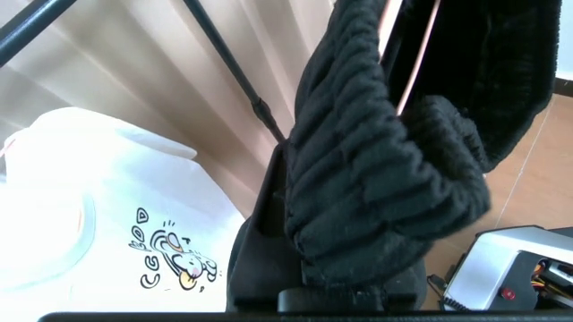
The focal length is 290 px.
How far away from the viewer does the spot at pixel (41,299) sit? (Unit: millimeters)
approximately 361 mm
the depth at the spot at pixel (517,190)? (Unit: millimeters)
approximately 1158 mm
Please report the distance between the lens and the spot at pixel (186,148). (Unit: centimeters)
approximately 71.6 cm
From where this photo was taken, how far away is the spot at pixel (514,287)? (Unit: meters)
approximately 0.836 m
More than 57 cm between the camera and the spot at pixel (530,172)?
yes
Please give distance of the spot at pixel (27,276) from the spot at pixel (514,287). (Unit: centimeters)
approximately 111.7 cm
